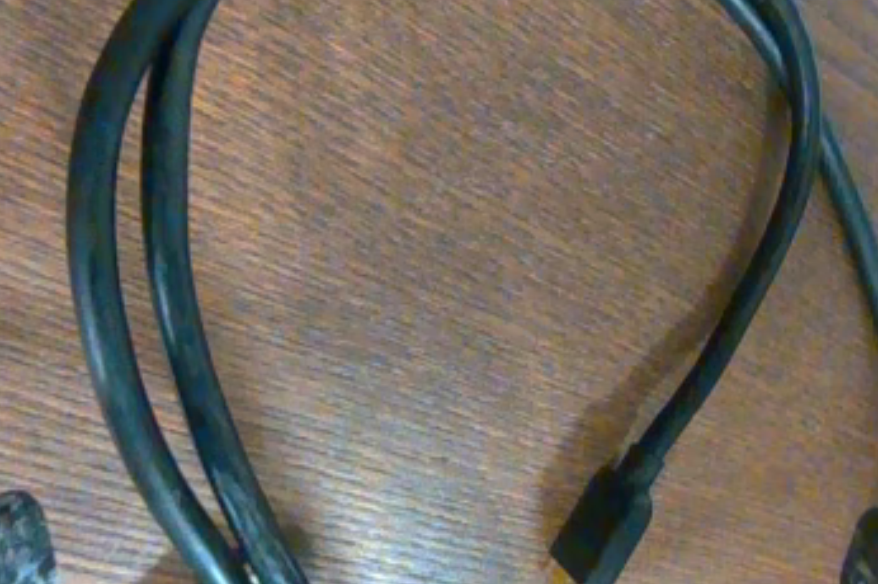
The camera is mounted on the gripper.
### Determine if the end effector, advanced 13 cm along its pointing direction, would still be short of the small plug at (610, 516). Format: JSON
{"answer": false}

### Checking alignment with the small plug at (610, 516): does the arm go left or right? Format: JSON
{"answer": "right"}

